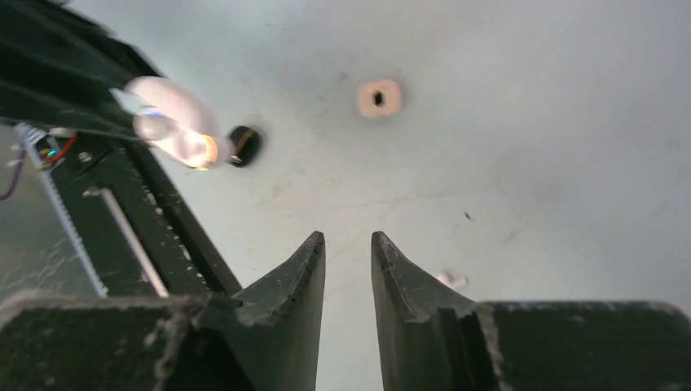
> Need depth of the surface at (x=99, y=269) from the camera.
approx. 46.2 centimeters
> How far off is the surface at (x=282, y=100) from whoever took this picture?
approx. 47.0 centimeters
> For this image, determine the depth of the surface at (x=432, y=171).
approx. 40.2 centimeters
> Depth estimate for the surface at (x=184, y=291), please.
approx. 42.9 centimeters
